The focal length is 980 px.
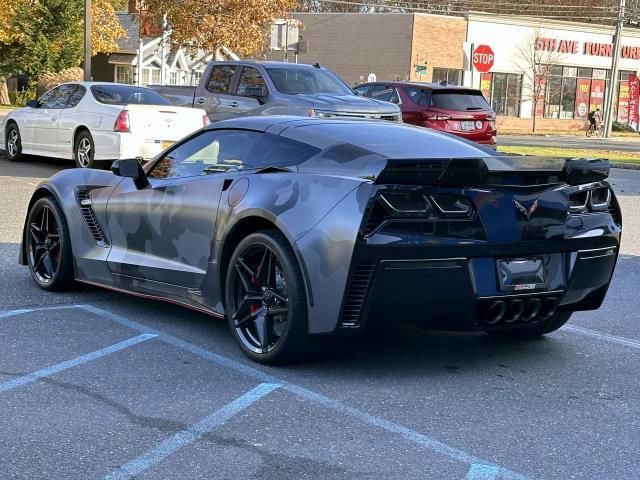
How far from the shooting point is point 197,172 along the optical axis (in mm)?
6316

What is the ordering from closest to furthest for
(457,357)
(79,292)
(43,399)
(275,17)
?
1. (43,399)
2. (457,357)
3. (79,292)
4. (275,17)

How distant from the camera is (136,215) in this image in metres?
6.55

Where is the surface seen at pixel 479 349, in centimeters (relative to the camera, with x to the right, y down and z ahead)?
(99, 68, 607)

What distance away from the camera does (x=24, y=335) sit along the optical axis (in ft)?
19.6

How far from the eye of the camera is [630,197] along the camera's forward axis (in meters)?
16.0

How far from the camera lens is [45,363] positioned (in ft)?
17.7

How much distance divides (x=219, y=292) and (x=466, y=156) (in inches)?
66.0

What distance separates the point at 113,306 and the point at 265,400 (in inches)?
96.1

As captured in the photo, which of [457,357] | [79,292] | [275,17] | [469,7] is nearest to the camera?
[457,357]

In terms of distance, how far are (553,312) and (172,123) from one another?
1073 cm

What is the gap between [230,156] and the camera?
6.18 m

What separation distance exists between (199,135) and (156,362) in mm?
1766

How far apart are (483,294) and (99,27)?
37.0 m

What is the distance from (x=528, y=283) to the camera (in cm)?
534

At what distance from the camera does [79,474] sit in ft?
12.6

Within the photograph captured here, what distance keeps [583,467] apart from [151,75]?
49.1m

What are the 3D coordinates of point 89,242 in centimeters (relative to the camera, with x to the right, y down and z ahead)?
(-163, 2, 691)

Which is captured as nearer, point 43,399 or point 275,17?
point 43,399

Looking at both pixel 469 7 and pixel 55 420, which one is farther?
pixel 469 7

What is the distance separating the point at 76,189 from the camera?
23.2 ft

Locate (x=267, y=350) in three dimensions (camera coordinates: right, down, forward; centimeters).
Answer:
(-29, 61, 543)

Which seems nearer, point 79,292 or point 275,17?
point 79,292
